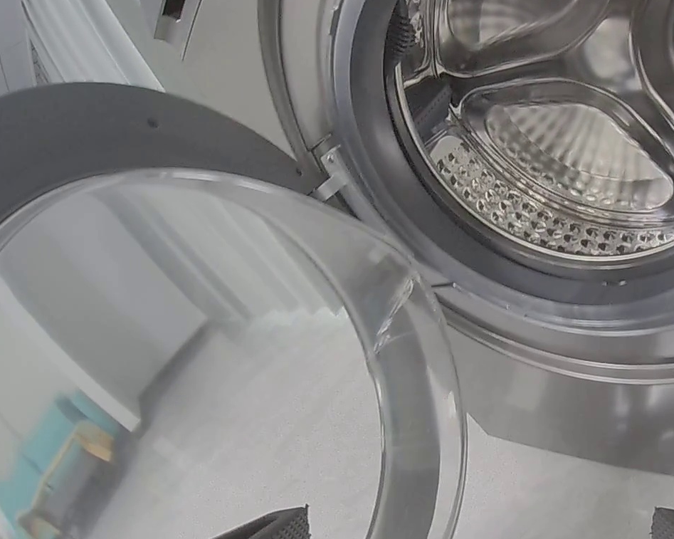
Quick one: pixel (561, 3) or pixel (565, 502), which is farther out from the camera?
pixel (565, 502)

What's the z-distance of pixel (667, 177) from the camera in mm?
360

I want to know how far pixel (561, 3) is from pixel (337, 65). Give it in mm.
299

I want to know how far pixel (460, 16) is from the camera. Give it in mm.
464

